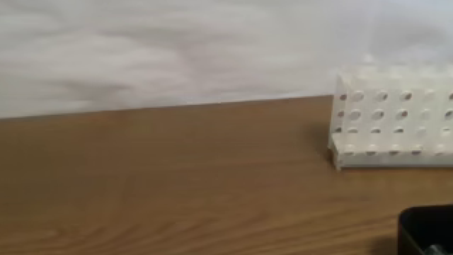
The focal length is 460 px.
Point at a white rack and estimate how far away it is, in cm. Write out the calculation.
Location: (422, 116)
Edges: (440, 165), (441, 66)
Size in pixels = √((441 - 440)² + (165 - 66)²) = 99 px
Real size ≈ 10.0 cm
Depth = focal length · real size / size in pixels = 460 · 10.0 / 99 = 46.5 cm
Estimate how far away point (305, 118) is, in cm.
58.1
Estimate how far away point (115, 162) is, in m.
0.516
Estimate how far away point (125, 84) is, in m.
0.624
